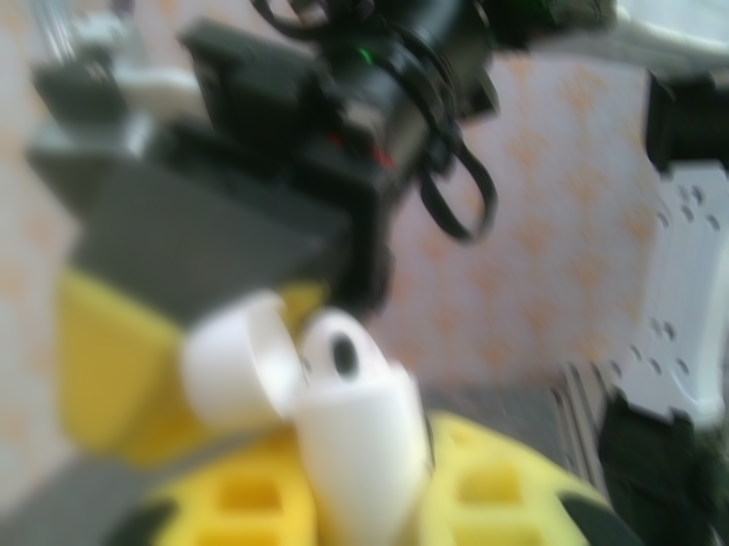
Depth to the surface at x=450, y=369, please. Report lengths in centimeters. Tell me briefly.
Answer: Around 77.0cm.
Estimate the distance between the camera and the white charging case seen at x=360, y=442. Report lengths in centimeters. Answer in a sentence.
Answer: I'd say 6.5cm.
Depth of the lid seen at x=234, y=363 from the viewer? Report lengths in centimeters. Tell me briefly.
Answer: About 6.9cm from the camera.
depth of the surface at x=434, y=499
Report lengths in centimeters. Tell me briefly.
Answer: About 6.2cm from the camera.
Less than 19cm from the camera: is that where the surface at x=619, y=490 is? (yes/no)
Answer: No.
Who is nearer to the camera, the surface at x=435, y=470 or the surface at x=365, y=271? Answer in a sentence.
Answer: The surface at x=435, y=470 is in front.
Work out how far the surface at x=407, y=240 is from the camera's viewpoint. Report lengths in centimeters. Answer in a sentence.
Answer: I'd estimate 72.0cm.
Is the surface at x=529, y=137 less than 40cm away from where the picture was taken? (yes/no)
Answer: No.
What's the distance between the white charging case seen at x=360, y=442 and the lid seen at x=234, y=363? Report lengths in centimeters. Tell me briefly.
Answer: Straight line: 2.2cm.
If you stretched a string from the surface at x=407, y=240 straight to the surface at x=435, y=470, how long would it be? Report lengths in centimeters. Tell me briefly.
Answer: Somewhere around 65.8cm.
